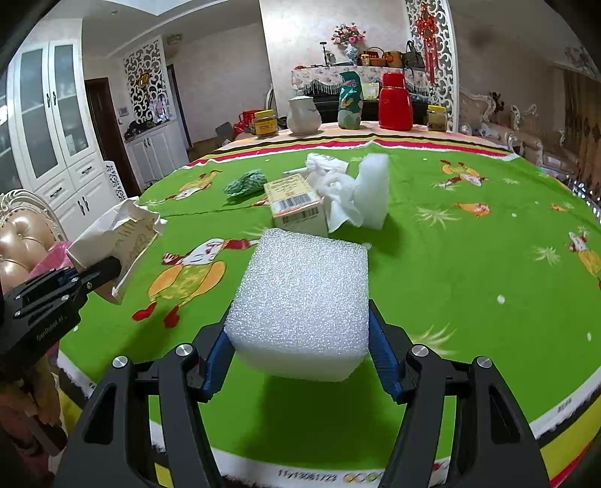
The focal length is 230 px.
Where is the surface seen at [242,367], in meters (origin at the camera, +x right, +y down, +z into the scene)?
(-0.044, 0.088, 0.151)

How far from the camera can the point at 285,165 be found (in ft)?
1.628

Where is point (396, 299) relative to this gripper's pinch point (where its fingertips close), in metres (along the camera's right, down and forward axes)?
(0.079, 0.008, 0.054)

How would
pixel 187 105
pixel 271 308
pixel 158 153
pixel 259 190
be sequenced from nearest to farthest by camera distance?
1. pixel 271 308
2. pixel 259 190
3. pixel 158 153
4. pixel 187 105

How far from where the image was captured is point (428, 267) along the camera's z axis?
0.675 ft

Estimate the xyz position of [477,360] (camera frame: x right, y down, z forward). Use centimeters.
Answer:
(6.5, 4.2, 6.0)

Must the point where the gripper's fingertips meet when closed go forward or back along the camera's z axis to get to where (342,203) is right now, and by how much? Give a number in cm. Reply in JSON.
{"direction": "forward", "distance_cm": 9.3}

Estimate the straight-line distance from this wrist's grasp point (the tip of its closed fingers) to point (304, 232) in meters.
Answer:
0.120

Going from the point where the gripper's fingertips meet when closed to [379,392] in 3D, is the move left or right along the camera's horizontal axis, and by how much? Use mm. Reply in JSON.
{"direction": "right", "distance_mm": 49}

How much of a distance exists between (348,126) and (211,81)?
367.6 cm

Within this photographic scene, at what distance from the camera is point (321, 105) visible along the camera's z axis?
2.003 metres

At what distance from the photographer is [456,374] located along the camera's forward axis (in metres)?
0.061

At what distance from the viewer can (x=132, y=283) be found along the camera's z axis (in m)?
0.241

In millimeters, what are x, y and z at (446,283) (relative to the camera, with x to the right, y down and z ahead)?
(136, 34, 186)

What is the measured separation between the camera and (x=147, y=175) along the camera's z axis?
279.9 cm

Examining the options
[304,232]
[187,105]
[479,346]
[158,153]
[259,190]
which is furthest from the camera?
[187,105]

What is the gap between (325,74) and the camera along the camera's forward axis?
1.926 m

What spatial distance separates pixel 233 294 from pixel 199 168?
53.5 centimetres

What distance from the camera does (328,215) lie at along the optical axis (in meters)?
0.230

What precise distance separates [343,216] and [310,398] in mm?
151

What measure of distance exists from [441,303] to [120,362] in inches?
8.63

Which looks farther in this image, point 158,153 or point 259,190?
point 158,153

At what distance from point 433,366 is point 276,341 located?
0.061m

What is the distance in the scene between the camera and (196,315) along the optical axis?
0.635 ft

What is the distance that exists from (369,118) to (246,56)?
97.69 inches

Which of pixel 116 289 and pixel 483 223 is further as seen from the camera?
pixel 483 223

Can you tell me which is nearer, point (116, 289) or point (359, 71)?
point (116, 289)
